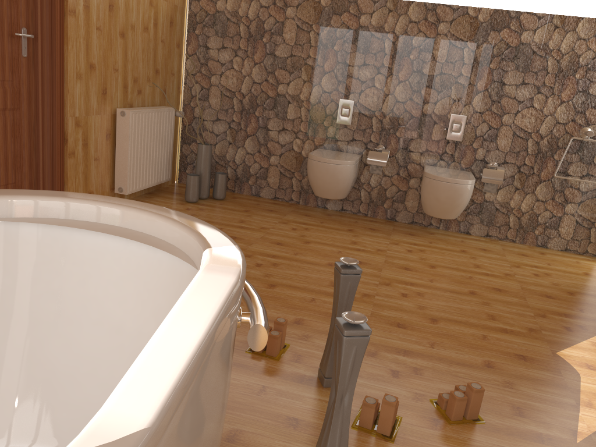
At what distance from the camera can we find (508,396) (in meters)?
1.96

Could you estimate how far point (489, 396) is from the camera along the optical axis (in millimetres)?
1941

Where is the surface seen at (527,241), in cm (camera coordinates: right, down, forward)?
(182, 15, 410)

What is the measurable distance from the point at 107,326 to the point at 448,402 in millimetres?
1161

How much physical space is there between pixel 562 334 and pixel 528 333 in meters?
0.19

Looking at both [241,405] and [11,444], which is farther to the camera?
[241,405]

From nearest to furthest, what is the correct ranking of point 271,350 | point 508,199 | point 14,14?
point 271,350
point 14,14
point 508,199

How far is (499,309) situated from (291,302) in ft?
3.75

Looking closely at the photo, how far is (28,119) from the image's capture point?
3023 mm

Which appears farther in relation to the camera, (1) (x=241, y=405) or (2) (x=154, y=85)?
(2) (x=154, y=85)

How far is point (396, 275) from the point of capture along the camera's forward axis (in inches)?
121

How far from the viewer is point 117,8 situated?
11.2 feet

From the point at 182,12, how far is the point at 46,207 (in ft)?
11.2

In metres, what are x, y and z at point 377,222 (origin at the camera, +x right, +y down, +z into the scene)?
(0.65, -0.01, 4.25)

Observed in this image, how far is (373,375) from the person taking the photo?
198cm

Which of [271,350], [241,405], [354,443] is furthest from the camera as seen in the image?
[271,350]

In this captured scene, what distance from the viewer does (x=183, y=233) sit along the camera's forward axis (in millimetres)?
1210

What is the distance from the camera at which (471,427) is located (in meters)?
1.75

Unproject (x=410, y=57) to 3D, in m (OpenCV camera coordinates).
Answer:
(0.87, -1.28, 3.98)

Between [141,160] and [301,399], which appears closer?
[301,399]

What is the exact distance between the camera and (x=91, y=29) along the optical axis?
3192mm

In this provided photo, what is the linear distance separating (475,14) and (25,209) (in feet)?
11.6

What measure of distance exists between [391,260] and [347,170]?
0.85m
